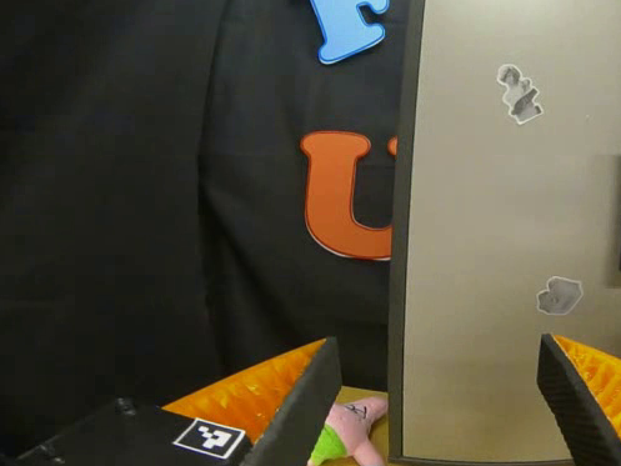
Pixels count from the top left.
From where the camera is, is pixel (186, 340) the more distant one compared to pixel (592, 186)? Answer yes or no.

yes

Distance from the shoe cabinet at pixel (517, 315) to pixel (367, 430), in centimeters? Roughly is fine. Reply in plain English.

Just about 38 centimeters.

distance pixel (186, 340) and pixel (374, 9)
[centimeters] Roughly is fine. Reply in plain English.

92 centimeters or so.

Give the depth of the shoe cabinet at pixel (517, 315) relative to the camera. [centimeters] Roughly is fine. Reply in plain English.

Around 33 centimeters.

